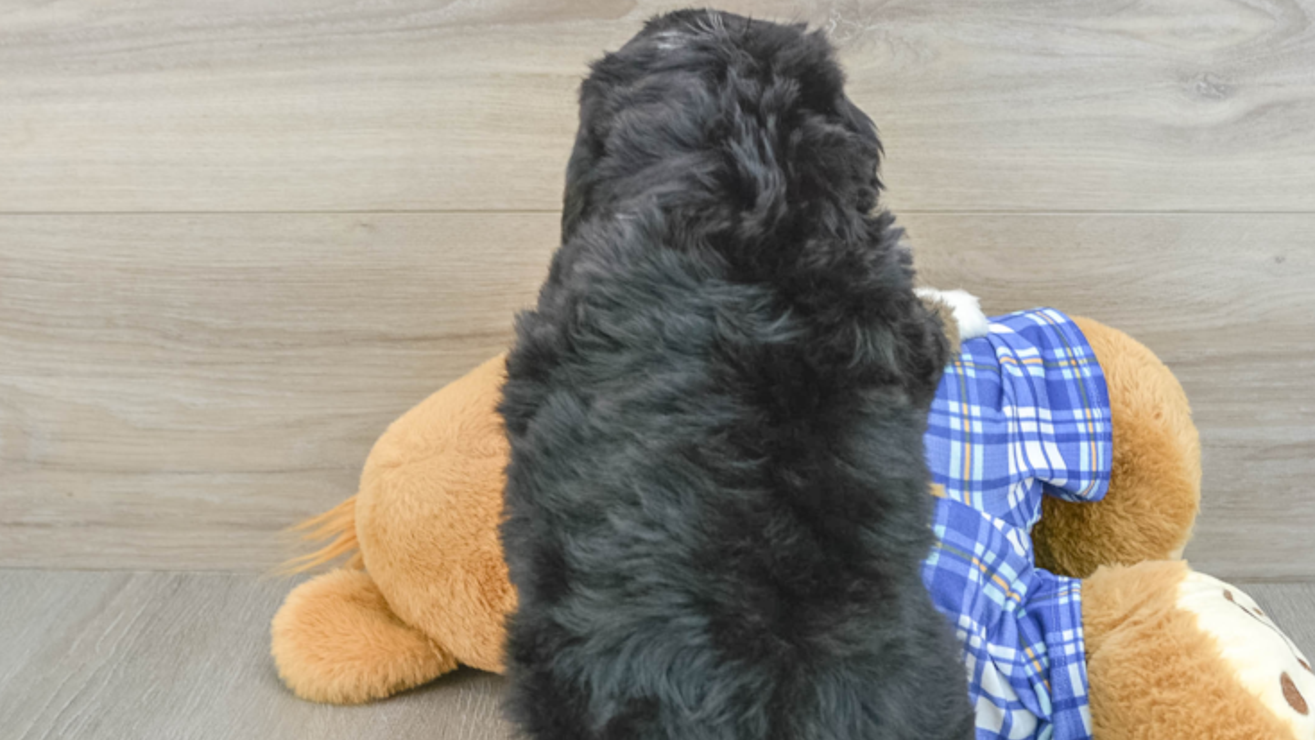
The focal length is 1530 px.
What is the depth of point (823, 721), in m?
0.432
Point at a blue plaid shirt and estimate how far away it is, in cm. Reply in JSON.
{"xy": [993, 506], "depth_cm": 53.7}
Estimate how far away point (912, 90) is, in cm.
61.7
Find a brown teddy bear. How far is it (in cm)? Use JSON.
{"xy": [1090, 574], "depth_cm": 59.4}
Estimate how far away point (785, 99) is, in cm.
45.3
